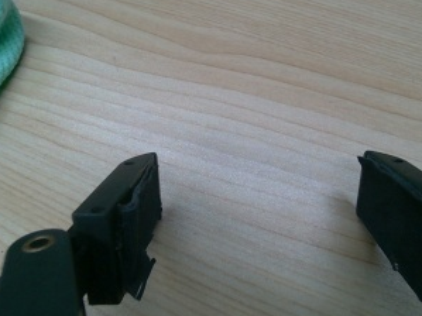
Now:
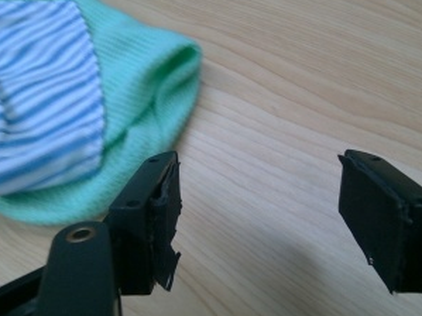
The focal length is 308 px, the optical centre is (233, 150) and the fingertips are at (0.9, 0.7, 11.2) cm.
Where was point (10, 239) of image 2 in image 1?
out of view
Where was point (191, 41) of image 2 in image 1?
out of view
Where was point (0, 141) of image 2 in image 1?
out of view
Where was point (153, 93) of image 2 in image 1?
out of view
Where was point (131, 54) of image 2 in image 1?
out of view
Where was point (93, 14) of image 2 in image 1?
out of view
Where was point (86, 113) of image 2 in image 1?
out of view
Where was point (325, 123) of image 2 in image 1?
[172, 66]
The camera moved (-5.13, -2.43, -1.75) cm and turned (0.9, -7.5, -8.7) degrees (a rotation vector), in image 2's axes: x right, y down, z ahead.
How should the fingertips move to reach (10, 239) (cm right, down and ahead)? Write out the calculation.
Match in image 1: out of view, so can't triangulate
Estimated depth: about 13.2 cm
Right of the camera = (x - centre x) * depth / focal length = (10 - 233) * 13.2 / 308 = -9.6 cm
Down from the camera = (y - centre y) * depth / focal length = (239 - 150) * 13.2 / 308 = 3.8 cm
Offset = (right, down, depth) - fingertips = (-9.6, 3.8, 13.2) - (0.9, 0.7, 11.2) = (-10.5, 3.1, 2.0) cm
Is that point where the fingertips would close? no
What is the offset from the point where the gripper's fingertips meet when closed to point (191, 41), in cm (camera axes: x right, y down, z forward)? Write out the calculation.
Match in image 1: out of view, so can't triangulate
Estimated depth: about 15.6 cm
Right of the camera = (x - centre x) * depth / focal length = (191 - 233) * 15.6 / 308 = -2.1 cm
Down from the camera = (y - centre y) * depth / focal length = (41 - 150) * 15.6 / 308 = -5.5 cm
Offset = (right, down, depth) - fingertips = (-2.1, -5.5, 15.6) - (0.9, 0.7, 11.2) = (-3.0, -6.2, 4.4) cm
Is that point where the fingertips would close? no
